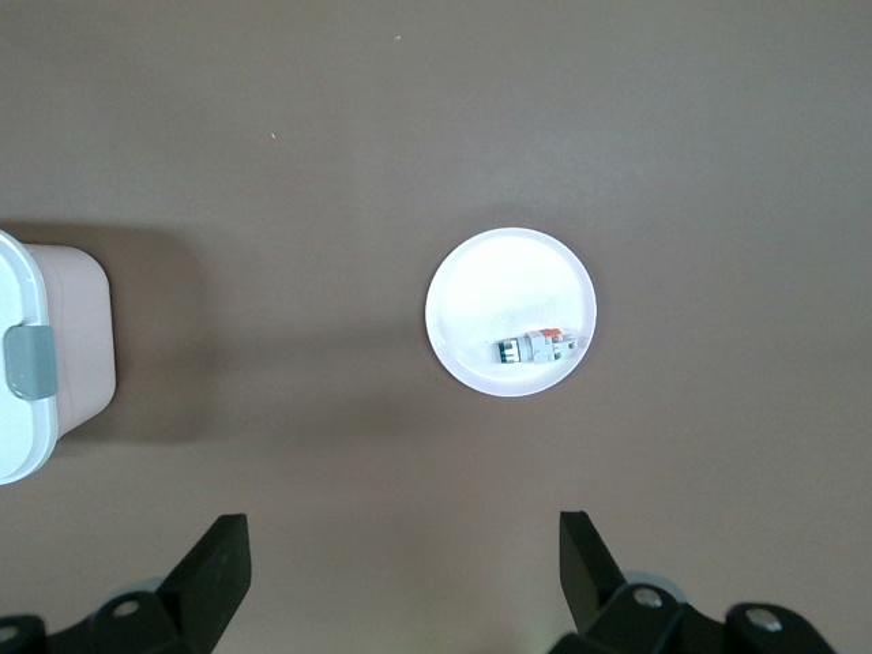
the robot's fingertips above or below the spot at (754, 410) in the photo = below
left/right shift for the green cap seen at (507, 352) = right: 0.088 m
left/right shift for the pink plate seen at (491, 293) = right: 0.073 m
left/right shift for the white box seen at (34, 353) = left: 0.336 m
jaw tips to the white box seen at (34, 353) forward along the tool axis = 0.293 m
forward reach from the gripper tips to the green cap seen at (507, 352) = 0.407 m
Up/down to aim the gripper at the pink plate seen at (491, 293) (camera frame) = up
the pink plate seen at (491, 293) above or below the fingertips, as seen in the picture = above
